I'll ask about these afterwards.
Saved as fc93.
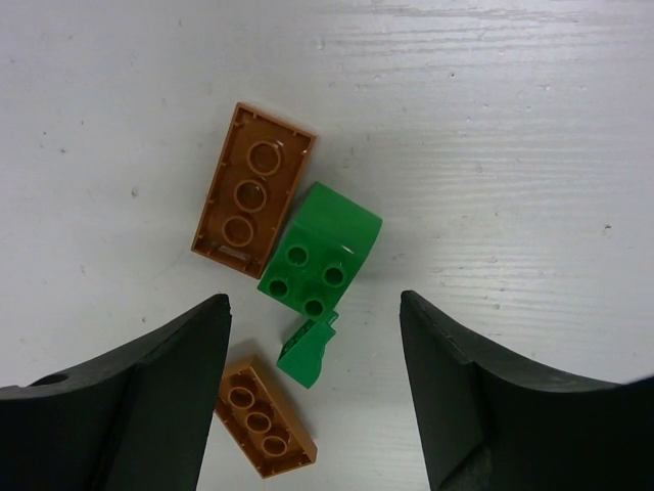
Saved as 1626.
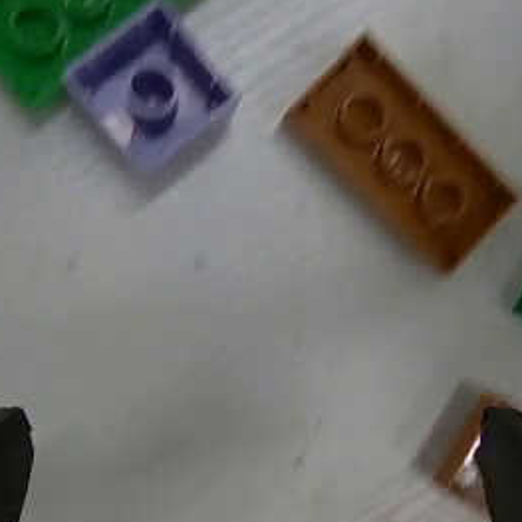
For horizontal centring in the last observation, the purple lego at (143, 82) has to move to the right.
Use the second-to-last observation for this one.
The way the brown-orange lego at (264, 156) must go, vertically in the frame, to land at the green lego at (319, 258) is down.
